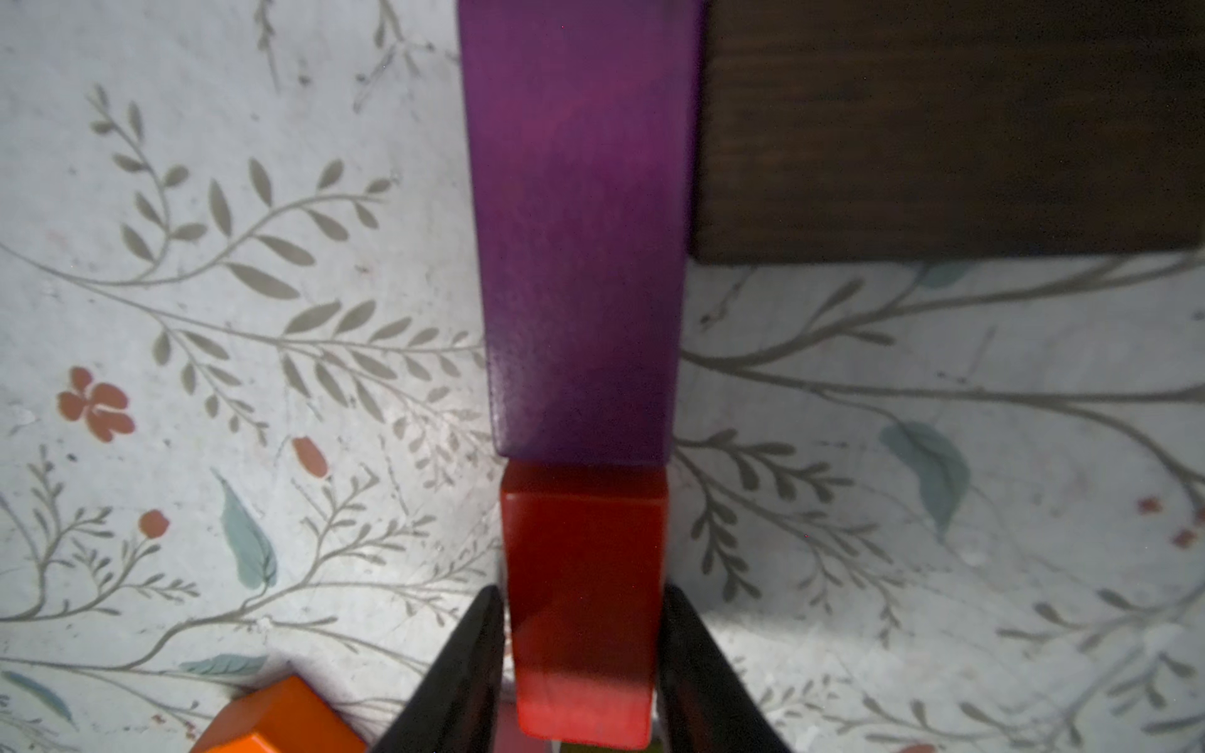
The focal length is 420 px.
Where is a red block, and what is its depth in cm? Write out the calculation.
Position in the image: (583, 516)
Edge pixels: (508, 601), (660, 609)
Apparent size = sqrt((660 - 508)**2 + (609 - 601)**2) = 152 px
True size ~ 2.8 cm
Depth = focal length * true size / apparent size = 420 * 2.8 / 152 = 7.7 cm
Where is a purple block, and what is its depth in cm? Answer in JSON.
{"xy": [579, 71], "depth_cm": 4.9}
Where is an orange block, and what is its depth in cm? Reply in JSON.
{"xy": [278, 720], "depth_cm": 10.7}
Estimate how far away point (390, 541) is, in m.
0.096
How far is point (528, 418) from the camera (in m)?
0.066
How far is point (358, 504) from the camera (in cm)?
9.3
